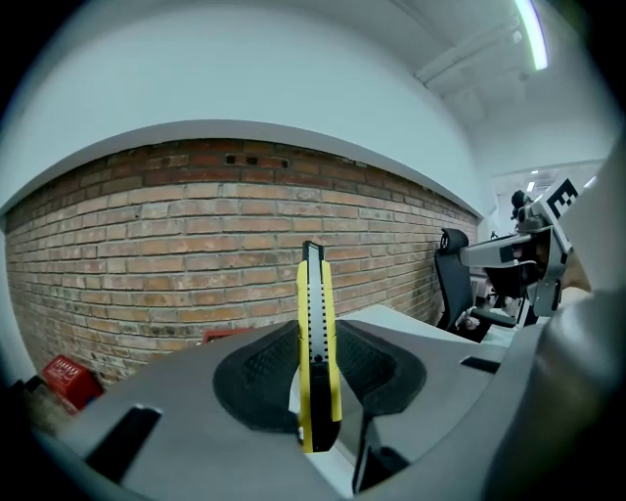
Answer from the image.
- Estimate the distance between the camera and the knife at pixel (313,322).
- 9.9 centimeters.
- Depth estimate for pixel (238,310), please.
- 44.1 centimeters.
- Compared with pixel (178,235), is pixel (366,231) closer to the camera?
- No.
- depth of pixel (234,204)
- 43.3 centimeters.
